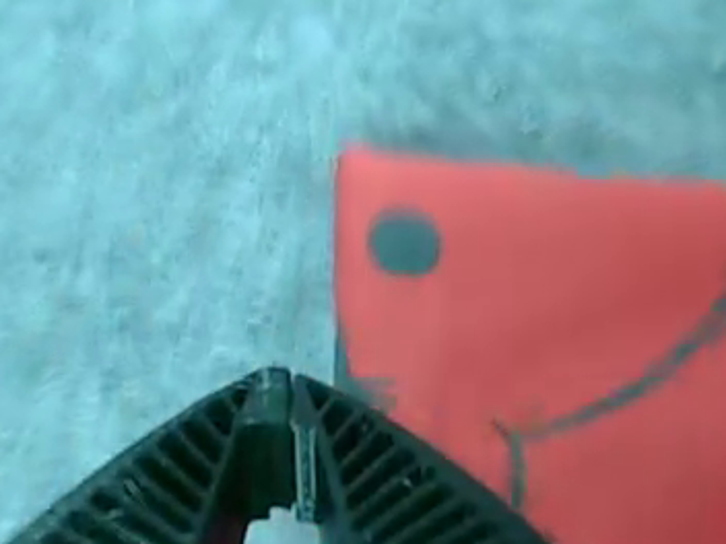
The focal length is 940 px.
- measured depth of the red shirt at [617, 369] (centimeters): 13.7
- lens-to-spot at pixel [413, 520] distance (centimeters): 9.9
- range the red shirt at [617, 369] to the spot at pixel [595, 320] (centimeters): 0.8
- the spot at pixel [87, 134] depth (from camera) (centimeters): 15.1
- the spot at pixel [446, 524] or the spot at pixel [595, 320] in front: spot at pixel [446, 524]
